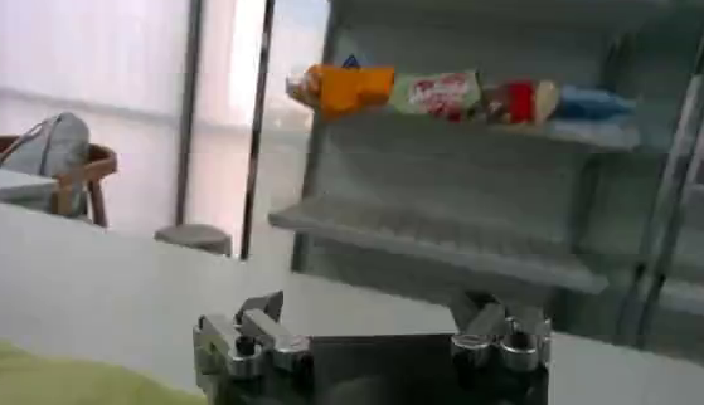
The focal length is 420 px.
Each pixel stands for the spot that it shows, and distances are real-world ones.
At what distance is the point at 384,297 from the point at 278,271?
0.158 m

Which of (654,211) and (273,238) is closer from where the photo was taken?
(654,211)

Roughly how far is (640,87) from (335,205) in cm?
97.0

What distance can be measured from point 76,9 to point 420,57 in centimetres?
166.3

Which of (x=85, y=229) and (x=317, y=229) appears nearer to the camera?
(x=85, y=229)

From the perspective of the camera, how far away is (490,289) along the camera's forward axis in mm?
1384

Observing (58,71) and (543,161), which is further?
(58,71)

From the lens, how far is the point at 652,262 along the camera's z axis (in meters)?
0.875

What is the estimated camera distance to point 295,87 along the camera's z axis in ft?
3.644

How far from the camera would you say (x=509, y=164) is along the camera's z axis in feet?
4.442

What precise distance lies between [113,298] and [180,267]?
0.388 feet

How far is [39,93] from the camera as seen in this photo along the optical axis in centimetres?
209.0

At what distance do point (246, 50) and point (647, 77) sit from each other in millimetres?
1440

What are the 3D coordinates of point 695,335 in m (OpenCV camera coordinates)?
(1.011, 0.390, 1.188)

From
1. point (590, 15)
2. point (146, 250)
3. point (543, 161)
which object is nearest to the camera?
point (146, 250)

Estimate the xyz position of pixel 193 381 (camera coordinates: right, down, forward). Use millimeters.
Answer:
(-130, 147, 338)

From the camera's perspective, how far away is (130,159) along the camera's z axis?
6.618ft

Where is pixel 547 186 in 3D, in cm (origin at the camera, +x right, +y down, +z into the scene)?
(63.1, -5.0, 133.6)

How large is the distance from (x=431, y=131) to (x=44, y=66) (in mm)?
1935

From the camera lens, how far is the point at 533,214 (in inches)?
53.40

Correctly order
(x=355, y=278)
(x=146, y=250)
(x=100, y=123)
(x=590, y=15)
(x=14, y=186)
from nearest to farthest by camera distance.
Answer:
(x=146, y=250) < (x=14, y=186) < (x=590, y=15) < (x=355, y=278) < (x=100, y=123)

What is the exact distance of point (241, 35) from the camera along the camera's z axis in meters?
1.760

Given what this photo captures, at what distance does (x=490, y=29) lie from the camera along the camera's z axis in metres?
1.343
